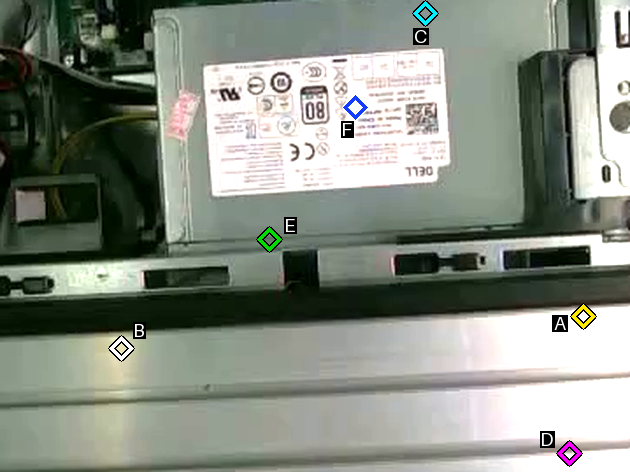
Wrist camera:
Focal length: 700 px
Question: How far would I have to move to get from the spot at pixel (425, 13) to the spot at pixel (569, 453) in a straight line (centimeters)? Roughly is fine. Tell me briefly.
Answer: 27 cm or so.

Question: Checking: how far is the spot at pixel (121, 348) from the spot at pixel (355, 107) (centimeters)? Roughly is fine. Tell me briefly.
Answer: Roughly 24 cm.

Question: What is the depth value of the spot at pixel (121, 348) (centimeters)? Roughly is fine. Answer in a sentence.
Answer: It's roughly 40 cm from the lens.

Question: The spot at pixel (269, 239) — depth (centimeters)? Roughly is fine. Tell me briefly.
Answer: Around 22 cm.

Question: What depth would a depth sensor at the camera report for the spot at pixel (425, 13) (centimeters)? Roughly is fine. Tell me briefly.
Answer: Roughly 22 cm from the viewpoint.

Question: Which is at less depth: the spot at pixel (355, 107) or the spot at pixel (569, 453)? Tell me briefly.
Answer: Looks like the spot at pixel (355, 107).

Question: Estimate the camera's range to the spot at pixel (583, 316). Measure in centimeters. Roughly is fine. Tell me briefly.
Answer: Roughly 38 cm from the viewpoint.

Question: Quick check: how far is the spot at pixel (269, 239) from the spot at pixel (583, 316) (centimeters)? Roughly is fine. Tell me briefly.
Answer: ~23 cm

